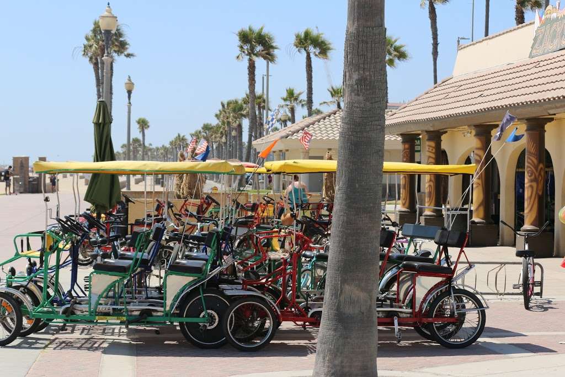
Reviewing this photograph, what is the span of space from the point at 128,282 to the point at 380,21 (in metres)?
4.96

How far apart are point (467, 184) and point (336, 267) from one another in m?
19.3

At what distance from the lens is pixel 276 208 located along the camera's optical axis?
15672 mm

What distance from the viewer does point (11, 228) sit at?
25078 mm

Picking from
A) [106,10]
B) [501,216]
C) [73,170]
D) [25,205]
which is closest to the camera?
[73,170]

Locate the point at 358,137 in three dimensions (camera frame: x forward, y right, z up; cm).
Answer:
(607, 59, 40)

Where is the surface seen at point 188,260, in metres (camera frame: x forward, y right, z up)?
(9.42, -1.14, -0.87)

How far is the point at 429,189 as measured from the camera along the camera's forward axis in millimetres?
23734

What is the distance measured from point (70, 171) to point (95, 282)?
5.13 feet

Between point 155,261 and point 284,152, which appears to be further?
point 284,152

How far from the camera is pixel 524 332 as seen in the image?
32.9ft

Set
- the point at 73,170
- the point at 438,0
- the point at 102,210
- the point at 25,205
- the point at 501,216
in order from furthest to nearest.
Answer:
the point at 438,0 > the point at 25,205 > the point at 501,216 > the point at 102,210 > the point at 73,170

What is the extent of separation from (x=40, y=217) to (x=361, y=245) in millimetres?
25970

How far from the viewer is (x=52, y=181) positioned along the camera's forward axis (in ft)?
146

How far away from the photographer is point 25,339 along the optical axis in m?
9.05

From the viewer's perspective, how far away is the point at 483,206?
2081 cm

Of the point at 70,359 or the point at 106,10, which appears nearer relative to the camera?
the point at 70,359

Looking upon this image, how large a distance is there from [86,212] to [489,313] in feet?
28.5

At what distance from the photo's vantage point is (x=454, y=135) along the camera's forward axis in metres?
23.8

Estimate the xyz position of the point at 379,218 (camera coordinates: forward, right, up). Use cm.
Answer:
(616, 77, -24)

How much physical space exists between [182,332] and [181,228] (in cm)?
968

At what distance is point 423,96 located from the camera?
2570 cm

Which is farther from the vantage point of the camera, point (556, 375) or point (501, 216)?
point (501, 216)
